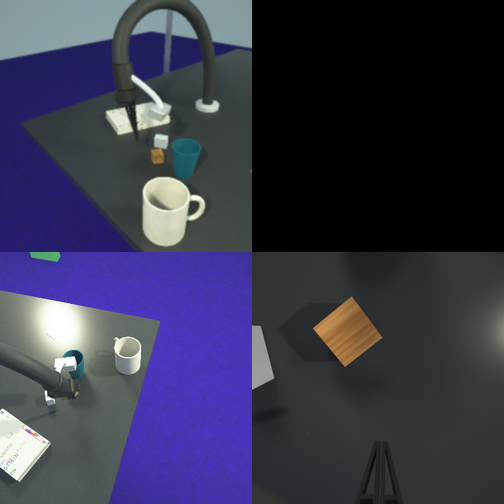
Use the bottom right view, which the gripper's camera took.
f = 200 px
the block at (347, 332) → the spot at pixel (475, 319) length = 98 millimetres
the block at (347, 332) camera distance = 120 millimetres
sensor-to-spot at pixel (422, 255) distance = 140 millimetres
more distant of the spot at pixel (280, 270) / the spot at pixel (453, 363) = the spot at pixel (453, 363)
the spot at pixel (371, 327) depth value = 121 millimetres
